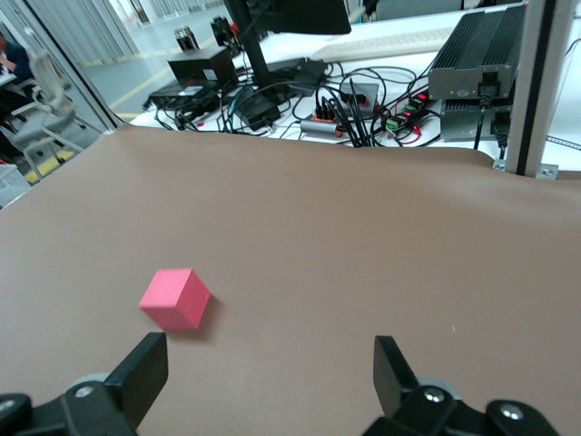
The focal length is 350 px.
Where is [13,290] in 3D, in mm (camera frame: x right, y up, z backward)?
(-536, -131, -668)

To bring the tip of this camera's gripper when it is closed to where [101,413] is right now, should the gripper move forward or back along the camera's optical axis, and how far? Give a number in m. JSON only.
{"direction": "back", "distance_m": 0.074}

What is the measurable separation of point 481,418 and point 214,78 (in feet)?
3.664

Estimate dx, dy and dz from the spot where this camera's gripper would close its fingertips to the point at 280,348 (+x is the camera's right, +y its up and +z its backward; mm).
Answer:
(-5, -88, -254)

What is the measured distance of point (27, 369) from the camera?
51.3cm

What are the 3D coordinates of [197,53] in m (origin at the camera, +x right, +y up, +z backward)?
(-0.301, 0.530, -1.099)

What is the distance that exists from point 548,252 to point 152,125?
3.484 ft

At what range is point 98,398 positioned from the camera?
0.330ft

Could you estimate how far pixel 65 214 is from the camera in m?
0.825

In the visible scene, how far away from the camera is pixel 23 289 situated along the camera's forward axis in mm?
661

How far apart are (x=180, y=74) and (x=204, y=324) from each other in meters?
0.952

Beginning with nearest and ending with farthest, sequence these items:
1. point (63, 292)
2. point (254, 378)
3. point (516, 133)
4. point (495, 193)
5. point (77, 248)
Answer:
point (254, 378)
point (516, 133)
point (495, 193)
point (63, 292)
point (77, 248)

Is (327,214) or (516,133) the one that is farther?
(327,214)

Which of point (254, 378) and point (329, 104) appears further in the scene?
point (329, 104)

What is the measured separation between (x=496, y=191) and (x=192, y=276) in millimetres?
430

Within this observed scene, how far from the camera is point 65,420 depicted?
94mm

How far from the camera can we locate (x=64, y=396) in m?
0.103

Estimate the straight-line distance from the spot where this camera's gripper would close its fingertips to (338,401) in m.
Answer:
0.233

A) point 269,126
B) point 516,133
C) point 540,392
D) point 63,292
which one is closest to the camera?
point 540,392

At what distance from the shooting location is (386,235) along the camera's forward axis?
1.609 ft

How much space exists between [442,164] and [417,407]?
0.517 metres

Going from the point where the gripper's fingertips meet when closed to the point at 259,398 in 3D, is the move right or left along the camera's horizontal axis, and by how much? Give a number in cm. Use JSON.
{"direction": "left", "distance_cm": 2.7}

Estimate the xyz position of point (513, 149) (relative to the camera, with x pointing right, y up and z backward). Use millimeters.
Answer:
(293, 97, -465)

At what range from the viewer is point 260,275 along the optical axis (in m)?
0.509

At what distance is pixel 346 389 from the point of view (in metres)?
0.362

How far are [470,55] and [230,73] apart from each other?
2.360ft

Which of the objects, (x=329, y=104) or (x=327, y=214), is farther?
(x=329, y=104)
